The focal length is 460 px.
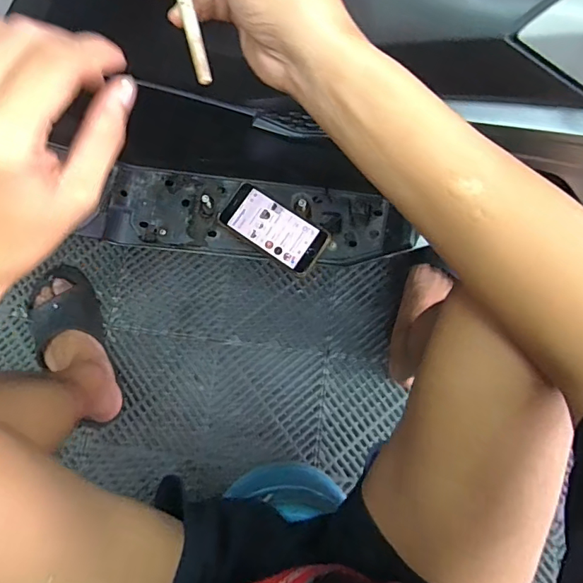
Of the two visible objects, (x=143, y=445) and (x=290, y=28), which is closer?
(x=290, y=28)

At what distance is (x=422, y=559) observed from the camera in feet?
1.335

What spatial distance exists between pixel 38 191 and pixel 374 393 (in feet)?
2.405

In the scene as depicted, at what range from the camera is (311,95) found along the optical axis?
0.788 ft

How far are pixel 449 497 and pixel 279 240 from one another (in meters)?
0.320

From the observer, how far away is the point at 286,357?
0.839m

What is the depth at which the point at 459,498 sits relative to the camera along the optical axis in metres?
0.378

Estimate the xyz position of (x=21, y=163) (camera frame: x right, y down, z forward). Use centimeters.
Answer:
(-11.1, -5.2, 17.8)

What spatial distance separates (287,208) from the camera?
584 millimetres

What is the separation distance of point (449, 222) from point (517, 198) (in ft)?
0.117

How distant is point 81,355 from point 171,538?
0.370 metres

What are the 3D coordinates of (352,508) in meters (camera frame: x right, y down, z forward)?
(0.064, 0.227, 0.529)

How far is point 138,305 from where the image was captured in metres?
0.842

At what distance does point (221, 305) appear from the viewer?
84.5cm

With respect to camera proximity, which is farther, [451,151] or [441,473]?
[441,473]

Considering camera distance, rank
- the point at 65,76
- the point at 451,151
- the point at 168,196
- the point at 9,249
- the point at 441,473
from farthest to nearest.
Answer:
the point at 168,196
the point at 441,473
the point at 451,151
the point at 9,249
the point at 65,76

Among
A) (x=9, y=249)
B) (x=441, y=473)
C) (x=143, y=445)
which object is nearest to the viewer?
(x=9, y=249)

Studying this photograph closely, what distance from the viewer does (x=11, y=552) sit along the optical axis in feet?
1.072

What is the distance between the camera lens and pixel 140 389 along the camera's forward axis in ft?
2.717

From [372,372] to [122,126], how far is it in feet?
2.323

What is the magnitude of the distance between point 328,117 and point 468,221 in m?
0.095

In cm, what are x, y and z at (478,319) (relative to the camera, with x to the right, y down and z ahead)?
(13.3, 1.8, 34.1)

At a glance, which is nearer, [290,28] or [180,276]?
[290,28]
